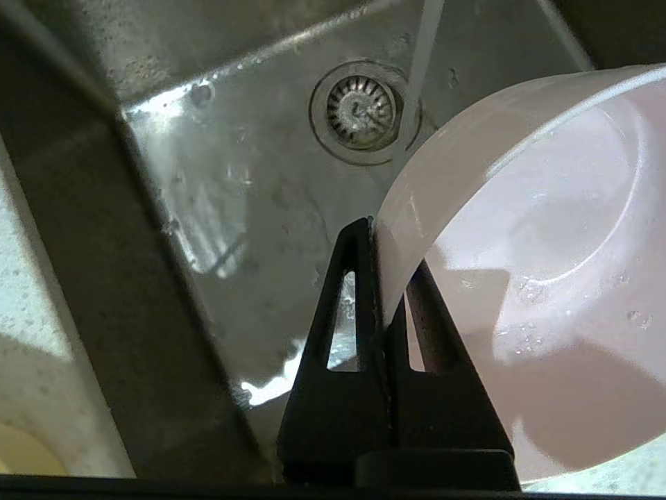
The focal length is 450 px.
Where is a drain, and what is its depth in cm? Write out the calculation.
Location: (355, 110)
Edges: (344, 161), (367, 61)
Size in pixels = √((367 − 344)² + (161 − 61)²) = 103 px
Actual size ≈ 11.5 cm
Distance from the camera = focal length × actual size ÷ size in pixels = 450 × 11.5 ÷ 103 = 50.2 cm
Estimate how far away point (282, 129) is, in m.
0.48
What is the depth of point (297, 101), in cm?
48.2
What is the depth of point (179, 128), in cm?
47.0
